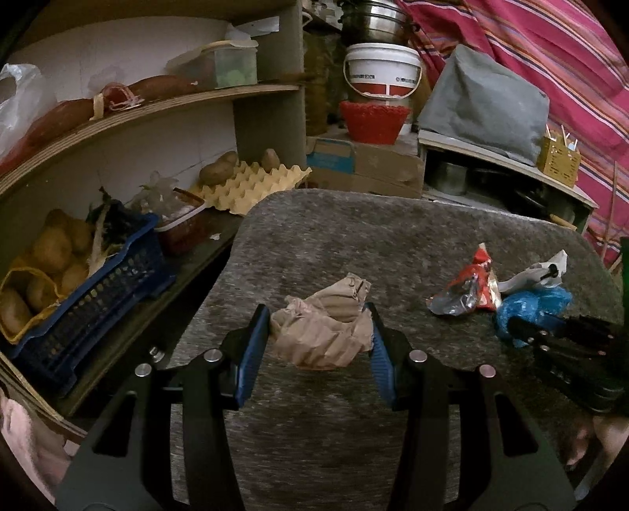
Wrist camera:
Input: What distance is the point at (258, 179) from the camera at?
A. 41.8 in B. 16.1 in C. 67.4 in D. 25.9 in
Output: D
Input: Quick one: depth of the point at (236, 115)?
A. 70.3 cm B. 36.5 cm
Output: A
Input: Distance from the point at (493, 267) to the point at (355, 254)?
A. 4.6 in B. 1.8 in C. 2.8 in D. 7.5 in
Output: D
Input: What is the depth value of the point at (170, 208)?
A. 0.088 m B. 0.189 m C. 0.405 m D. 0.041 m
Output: C
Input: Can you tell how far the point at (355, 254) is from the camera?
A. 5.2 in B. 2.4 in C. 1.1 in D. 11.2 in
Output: D
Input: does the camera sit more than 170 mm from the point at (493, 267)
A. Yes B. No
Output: A
